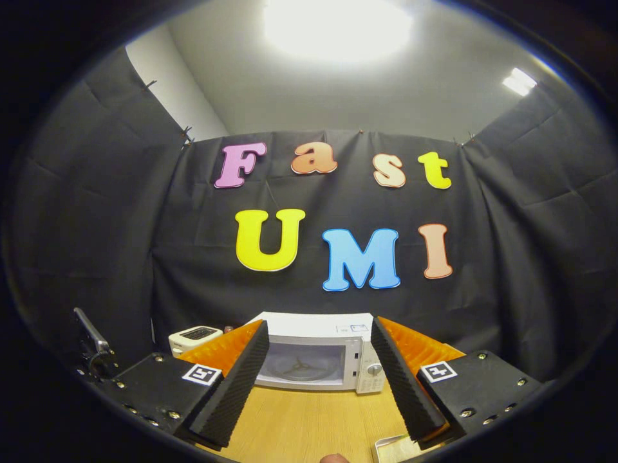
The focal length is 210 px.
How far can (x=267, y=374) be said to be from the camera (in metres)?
0.467

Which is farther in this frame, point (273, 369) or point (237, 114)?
point (237, 114)

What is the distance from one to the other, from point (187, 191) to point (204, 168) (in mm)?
183

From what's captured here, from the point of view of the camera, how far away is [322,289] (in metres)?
0.819

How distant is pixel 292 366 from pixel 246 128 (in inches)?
113.06

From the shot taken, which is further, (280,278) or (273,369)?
(280,278)

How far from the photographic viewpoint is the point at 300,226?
91.2 cm

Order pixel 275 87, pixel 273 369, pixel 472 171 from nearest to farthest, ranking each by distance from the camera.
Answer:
pixel 273 369 → pixel 472 171 → pixel 275 87

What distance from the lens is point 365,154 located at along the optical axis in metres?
1.028

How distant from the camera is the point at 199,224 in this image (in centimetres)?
93.1

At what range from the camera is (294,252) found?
2.851 feet

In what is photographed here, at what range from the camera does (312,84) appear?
1.641m

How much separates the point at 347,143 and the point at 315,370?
3.931 ft

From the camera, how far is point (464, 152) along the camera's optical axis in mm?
978

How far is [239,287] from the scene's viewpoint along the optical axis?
32.99 inches

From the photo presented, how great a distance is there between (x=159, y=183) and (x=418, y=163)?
1.487 m

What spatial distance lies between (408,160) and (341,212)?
21.76 inches

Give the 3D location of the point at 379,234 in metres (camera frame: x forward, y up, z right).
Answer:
(0.877, -0.014, 0.312)

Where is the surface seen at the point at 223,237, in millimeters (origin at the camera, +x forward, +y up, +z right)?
(906, -31, -399)

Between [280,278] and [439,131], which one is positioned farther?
[439,131]

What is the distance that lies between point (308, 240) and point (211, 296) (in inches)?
21.03

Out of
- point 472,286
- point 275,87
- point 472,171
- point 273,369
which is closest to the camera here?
point 273,369

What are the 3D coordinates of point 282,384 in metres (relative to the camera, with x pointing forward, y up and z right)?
(0.442, -0.503, -0.084)
